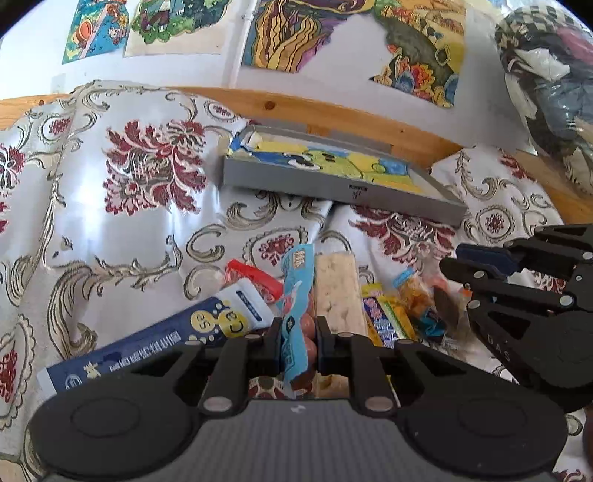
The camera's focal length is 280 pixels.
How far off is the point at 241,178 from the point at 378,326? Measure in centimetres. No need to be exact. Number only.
23
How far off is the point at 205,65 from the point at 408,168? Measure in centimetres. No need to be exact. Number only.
52
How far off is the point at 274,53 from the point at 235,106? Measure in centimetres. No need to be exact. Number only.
17
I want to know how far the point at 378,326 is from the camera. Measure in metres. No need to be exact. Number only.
0.22
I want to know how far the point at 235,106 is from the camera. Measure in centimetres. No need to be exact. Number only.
48
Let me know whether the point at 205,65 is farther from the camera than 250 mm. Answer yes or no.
yes
